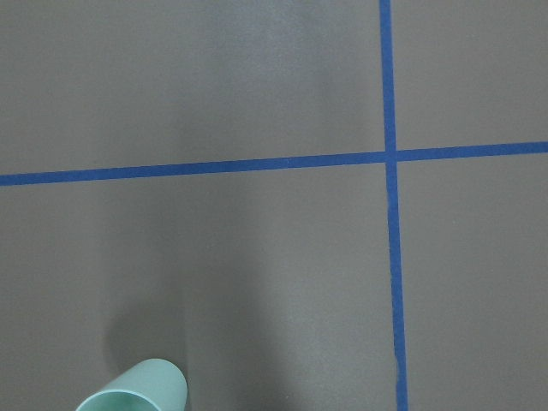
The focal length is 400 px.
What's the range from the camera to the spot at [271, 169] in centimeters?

Measured from the camera, the spot at [271, 169] is 36.4 cm away.

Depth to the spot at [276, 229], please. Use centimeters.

The photo places the spot at [276, 229] at a depth of 36.4 cm.

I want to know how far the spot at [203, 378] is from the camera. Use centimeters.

The distance between the lens and the spot at [203, 378] is 36.6 cm.

